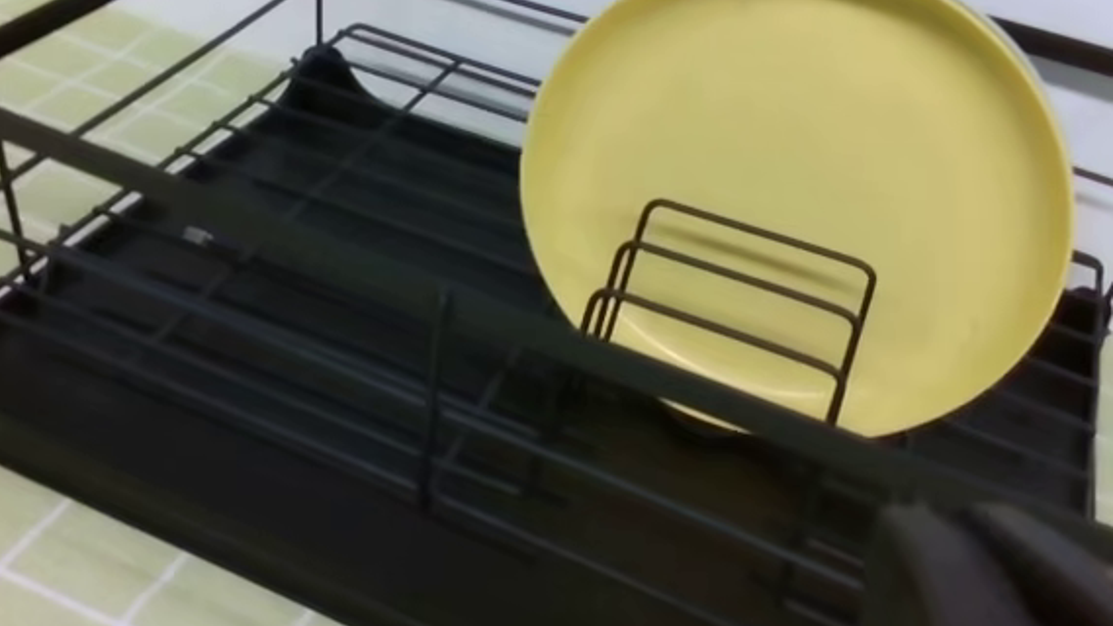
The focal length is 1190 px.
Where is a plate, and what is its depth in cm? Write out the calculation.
Location: (799, 186)
Edge pixels: (548, 78), (1064, 273)
Span in pixels = sqrt((1064 - 548)^2 + (273 - 78)^2) = 552 px
Real span: about 18.6 cm
Distance = focal length * real span / span in pixels = 1190 * 18.6 / 552 = 40.1 cm
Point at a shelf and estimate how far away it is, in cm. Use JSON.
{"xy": [235, 347], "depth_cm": 47.3}
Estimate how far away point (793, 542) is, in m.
0.425
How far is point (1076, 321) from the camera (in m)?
0.551
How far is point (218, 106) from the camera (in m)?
0.664
